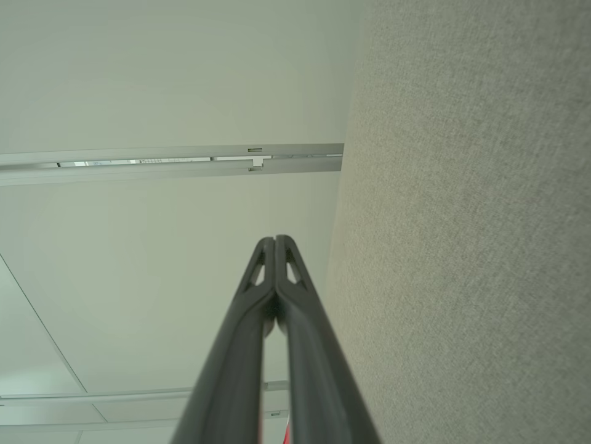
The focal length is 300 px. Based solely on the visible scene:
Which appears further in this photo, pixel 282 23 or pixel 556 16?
pixel 282 23

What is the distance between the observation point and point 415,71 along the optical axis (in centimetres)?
23.5

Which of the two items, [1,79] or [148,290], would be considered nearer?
[1,79]

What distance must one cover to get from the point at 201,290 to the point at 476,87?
884mm

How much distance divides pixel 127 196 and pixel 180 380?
0.791 meters

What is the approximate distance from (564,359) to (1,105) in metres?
0.928

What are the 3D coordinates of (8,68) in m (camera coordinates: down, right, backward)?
(-0.319, -0.589, -0.550)

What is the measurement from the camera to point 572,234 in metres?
0.133

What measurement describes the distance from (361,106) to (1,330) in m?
1.241

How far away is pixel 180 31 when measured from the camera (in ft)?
1.913

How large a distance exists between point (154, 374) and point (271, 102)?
104.5cm

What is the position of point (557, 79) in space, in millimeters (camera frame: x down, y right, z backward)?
(-60, 110, -134)

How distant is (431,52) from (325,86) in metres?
0.509

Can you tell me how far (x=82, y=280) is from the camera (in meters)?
0.816

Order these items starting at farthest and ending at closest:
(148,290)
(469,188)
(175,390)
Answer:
(175,390) > (148,290) > (469,188)

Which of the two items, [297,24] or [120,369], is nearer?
[297,24]

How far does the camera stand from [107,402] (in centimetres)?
112.6

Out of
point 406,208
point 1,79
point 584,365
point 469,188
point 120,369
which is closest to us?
point 584,365

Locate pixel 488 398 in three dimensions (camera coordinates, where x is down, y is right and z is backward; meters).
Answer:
(0.100, 0.110, -0.181)

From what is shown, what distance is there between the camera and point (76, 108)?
61.5cm

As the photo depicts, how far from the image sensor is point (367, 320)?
34.3 centimetres

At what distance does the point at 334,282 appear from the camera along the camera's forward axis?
1.584ft

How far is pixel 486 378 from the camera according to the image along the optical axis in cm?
18.1
